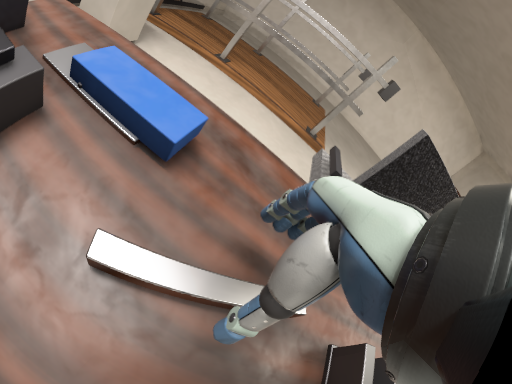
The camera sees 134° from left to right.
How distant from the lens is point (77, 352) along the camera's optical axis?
0.08m

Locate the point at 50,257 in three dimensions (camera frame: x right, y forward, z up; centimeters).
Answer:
(-14.9, 10.4, -4.7)

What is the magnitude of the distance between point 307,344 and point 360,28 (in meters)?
6.22

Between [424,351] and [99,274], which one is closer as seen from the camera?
[424,351]

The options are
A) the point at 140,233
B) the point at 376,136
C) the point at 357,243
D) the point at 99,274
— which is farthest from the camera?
the point at 376,136

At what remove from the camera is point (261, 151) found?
34.4 centimetres

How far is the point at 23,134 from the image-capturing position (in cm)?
11.8

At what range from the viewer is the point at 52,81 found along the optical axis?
15.9 cm

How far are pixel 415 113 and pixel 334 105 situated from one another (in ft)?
8.00

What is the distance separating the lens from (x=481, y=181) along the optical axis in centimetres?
404.6

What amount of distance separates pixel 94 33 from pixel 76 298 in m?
0.42

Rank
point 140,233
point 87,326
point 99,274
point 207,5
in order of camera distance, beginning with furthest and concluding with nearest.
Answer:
point 207,5 > point 140,233 > point 99,274 > point 87,326

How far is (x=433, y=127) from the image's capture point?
4738 millimetres

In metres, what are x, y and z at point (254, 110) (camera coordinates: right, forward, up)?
(-0.016, 2.182, 0.852)

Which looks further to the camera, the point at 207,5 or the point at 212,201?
the point at 207,5

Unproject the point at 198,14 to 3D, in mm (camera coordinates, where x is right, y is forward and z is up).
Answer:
(-1082, 3069, 3339)

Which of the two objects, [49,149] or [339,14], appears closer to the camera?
[49,149]

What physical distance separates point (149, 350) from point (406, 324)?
16.3 centimetres

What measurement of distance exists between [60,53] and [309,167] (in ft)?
7.31

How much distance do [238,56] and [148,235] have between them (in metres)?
3.21

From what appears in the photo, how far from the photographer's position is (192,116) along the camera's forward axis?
22.4cm

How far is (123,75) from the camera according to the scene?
18.9cm

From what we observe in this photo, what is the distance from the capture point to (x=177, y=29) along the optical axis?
2.08 metres
